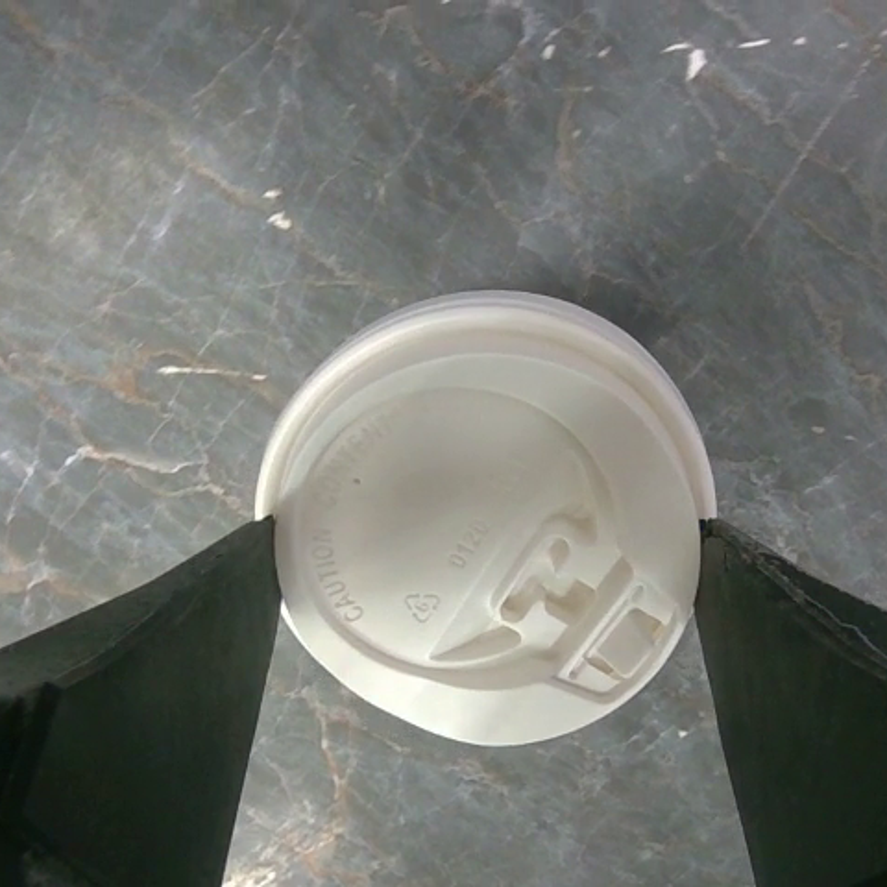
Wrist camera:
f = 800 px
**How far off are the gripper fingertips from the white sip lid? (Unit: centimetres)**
1.3 cm.

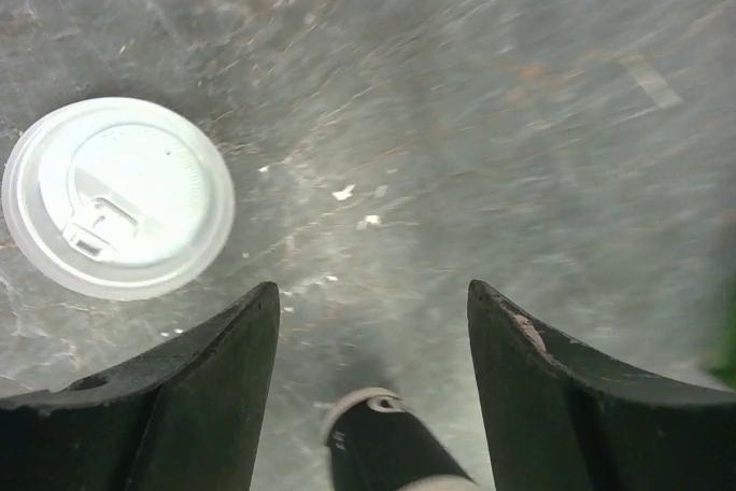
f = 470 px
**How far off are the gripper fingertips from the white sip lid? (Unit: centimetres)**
14.3 cm.

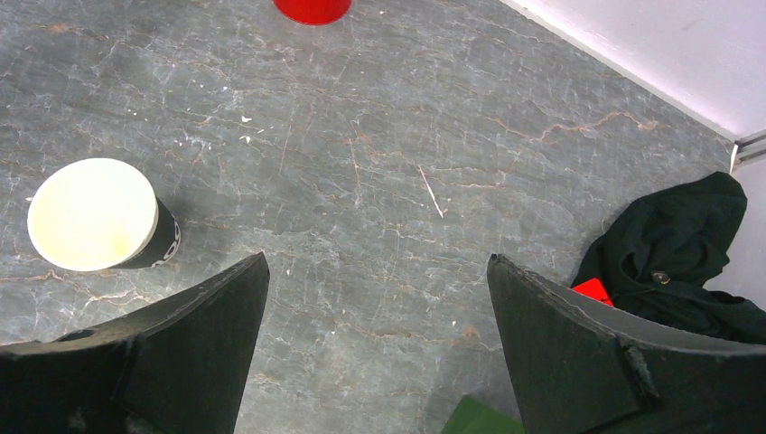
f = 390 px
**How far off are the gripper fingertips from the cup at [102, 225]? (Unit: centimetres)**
26.0 cm.

